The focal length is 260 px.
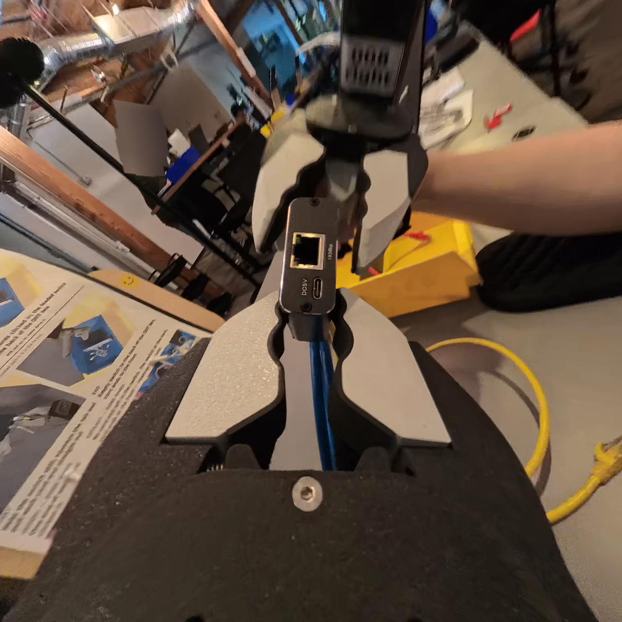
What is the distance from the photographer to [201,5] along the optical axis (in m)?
4.56

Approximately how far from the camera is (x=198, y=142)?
2.48 metres

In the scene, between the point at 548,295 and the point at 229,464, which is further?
the point at 548,295

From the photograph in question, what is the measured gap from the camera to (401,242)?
1.707ft

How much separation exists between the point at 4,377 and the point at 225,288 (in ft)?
10.29

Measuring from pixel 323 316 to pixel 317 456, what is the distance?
327mm

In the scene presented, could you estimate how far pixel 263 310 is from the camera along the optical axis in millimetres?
109

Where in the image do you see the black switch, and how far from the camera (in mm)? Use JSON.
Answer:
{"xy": [309, 256], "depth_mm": 106}

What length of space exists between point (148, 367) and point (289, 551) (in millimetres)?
405

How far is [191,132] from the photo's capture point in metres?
2.39

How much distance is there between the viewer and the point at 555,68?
138.8 centimetres

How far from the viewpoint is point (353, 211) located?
19.9 centimetres

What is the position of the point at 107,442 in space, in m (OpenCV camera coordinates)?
(-0.048, 0.031, 0.061)

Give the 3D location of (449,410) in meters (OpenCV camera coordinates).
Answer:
(0.037, 0.027, 0.070)

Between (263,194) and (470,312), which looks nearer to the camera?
(263,194)

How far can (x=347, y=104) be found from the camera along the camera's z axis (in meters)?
0.18

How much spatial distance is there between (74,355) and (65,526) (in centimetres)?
38.9
